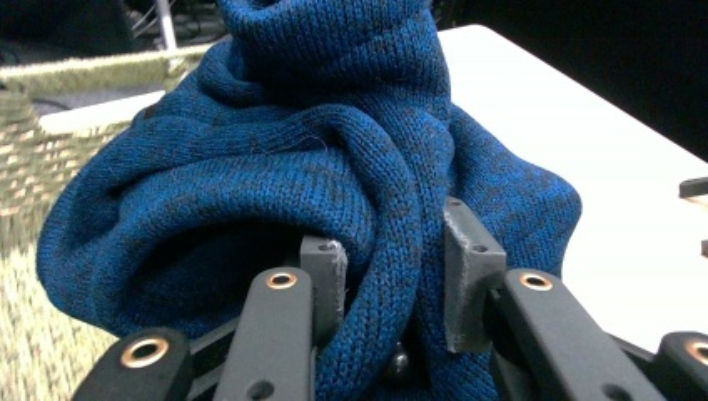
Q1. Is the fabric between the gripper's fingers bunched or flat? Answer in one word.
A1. Bunched

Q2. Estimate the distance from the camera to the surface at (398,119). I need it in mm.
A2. 91 mm.

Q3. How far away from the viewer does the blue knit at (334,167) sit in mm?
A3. 84 mm.

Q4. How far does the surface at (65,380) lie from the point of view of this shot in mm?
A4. 220 mm.

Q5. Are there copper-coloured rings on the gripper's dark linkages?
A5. Yes, there are copper-coloured rings around the holes in the dark linkages.

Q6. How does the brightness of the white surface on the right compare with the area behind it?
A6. Very bright against a dark background

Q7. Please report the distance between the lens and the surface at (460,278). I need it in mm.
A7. Somewhere near 74 mm.

